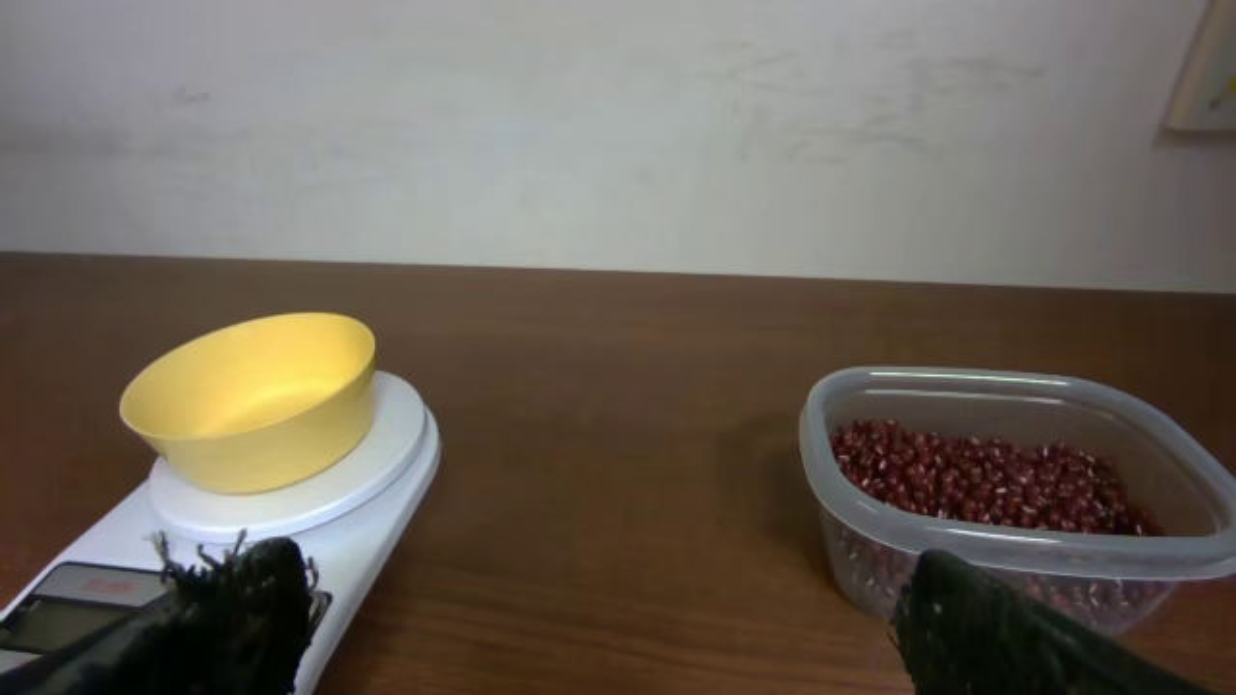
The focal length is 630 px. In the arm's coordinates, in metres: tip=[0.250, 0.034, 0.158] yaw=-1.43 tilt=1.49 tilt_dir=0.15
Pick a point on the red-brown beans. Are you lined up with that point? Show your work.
Red-brown beans: at (985, 479)
Where the gripper would land if lowered vertically: below the picture
Gap right in the picture ≈ 0.168 m
Gap up in the picture ≈ 0.160 m
Picture right, in the arm's axes = (cos(yaw), sin(yaw)) = (cos(-1.43), sin(-1.43)) = (0.140, -0.990)
Picture up, in the arm's axes = (-sin(yaw), cos(yaw)) = (0.990, 0.140)
Move = gap right · picture right + gap up · picture up = 0.168 · (0.140, -0.990) + 0.160 · (0.990, 0.140) = (0.182, -0.144) m
Target = tip + move = (0.250, 0.034) + (0.182, -0.144) = (0.432, -0.110) m
Distance to move = √(0.182² + (-0.144)²) = 0.232 m
Lined up (within 0.02 m)? 0.232 ≥ 0.02, so no
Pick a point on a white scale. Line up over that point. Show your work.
White scale: at (377, 485)
Where the gripper would land if lowered vertically: below the picture
Gap right in the picture ≈ -0.126 m
Gap up in the picture ≈ 0.176 m
Picture right, in the arm's axes = (cos(yaw), sin(yaw)) = (cos(-1.43), sin(-1.43)) = (0.140, -0.990)
Picture up, in the arm's axes = (-sin(yaw), cos(yaw)) = (0.990, 0.140)
Move = gap right · picture right + gap up · picture up = -0.126 · (0.140, -0.990) + 0.176 · (0.990, 0.140) = (0.157, 0.149) m
Target = tip + move = (0.250, 0.034) + (0.157, 0.149) = (0.407, 0.183) m
Distance to move = √(0.157² + 0.149²) = 0.216 m
Lined up already (within 0.02 m)? 0.216 ≥ 0.02, so no
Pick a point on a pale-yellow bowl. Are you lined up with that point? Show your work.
Pale-yellow bowl: at (253, 394)
Where the gripper would land if lowered vertically: below the picture
Gap right in the picture ≈ -0.218 m
Gap up in the picture ≈ 0.240 m
Picture right, in the arm's axes = (cos(yaw), sin(yaw)) = (cos(-1.43), sin(-1.43)) = (0.140, -0.990)
Picture up, in the arm's axes = (-sin(yaw), cos(yaw)) = (0.990, 0.140)
Move = gap right · picture right + gap up · picture up = -0.218 · (0.140, -0.990) + 0.240 · (0.990, 0.140) = (0.207, 0.249) m
Target = tip + move = (0.250, 0.034) + (0.207, 0.249) = (0.457, 0.283) m
Distance to move = √(0.207² + 0.249²) = 0.324 m
Lined up (within 0.02 m)? 0.324 ≥ 0.02, so no
